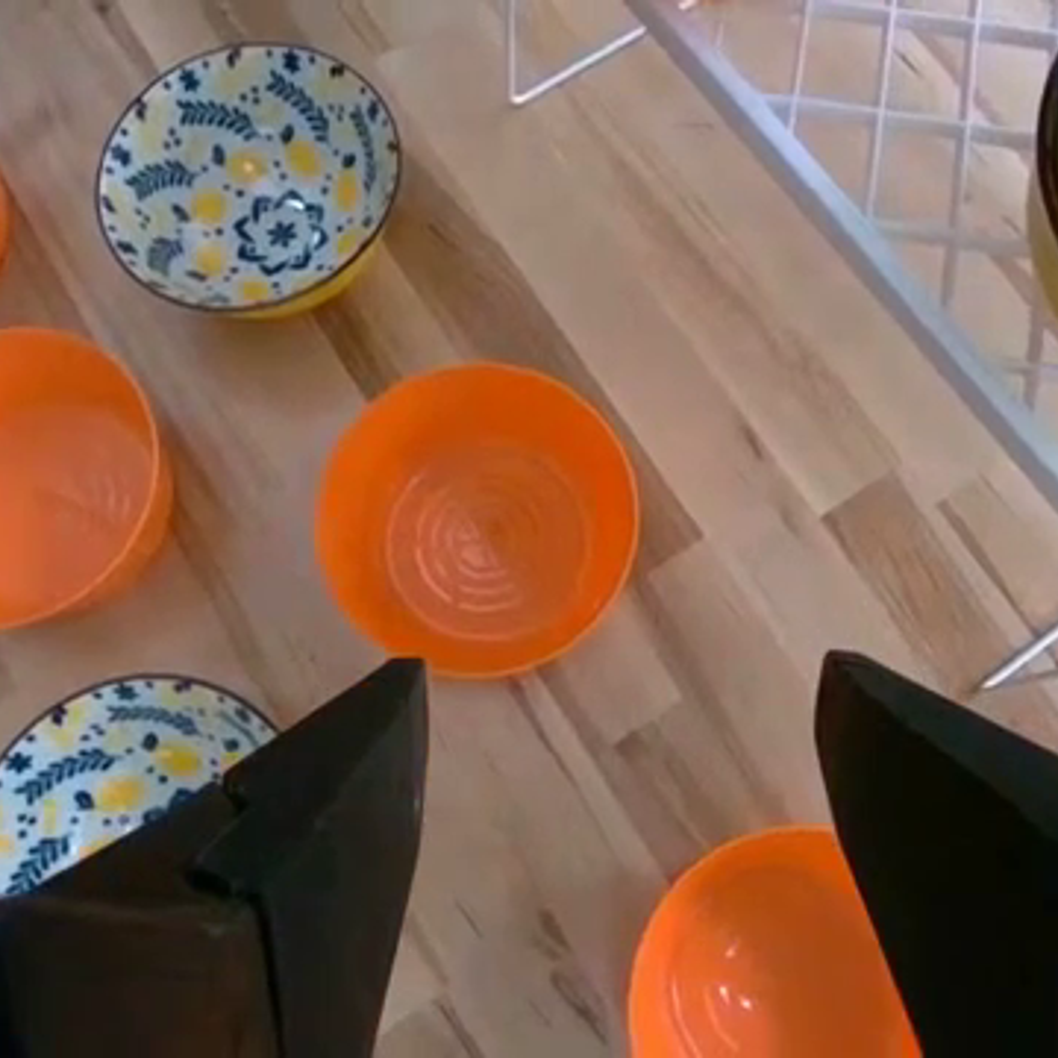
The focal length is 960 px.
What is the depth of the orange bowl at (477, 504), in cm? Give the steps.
Real size ≈ 12.2 cm
Opposite edges: (382, 645), (572, 391)
Apparent size = √((572 − 382)² + (645 − 391)²) = 317 px
Distance = focal length × real size / apparent size = 960 × 12.2 / 317 = 36.9 cm
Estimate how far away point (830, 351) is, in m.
0.416
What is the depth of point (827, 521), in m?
0.398
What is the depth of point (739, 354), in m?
0.417
